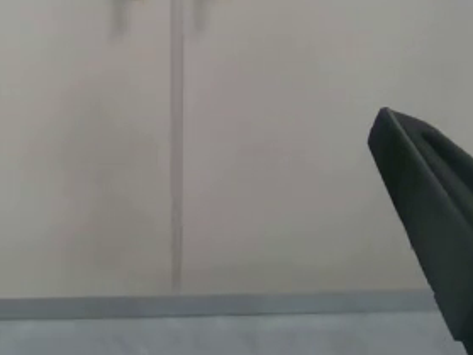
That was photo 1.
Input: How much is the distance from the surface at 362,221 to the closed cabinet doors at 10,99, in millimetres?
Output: about 490 mm
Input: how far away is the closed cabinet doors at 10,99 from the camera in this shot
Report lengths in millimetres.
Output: about 602 mm
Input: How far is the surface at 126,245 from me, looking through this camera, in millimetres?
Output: about 761 mm
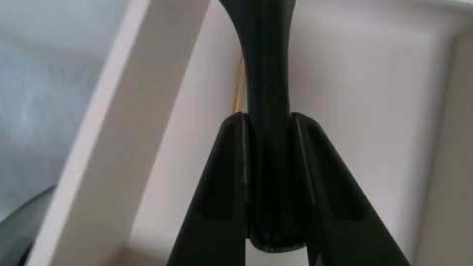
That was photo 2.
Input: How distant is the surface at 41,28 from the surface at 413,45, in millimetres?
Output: about 537 mm
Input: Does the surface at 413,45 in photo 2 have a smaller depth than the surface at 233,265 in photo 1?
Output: yes
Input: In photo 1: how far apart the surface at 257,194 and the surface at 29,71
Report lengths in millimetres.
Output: about 329 mm
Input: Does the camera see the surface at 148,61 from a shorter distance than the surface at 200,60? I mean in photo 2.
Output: yes
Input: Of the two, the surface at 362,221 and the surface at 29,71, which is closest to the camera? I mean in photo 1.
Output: the surface at 29,71
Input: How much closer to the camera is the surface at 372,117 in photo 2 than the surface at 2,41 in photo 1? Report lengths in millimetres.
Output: 147 mm
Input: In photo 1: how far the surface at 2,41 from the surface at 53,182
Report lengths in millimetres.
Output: about 196 mm
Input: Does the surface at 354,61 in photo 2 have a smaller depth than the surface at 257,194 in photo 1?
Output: yes
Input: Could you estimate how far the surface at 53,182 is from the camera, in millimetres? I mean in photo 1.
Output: about 679 mm
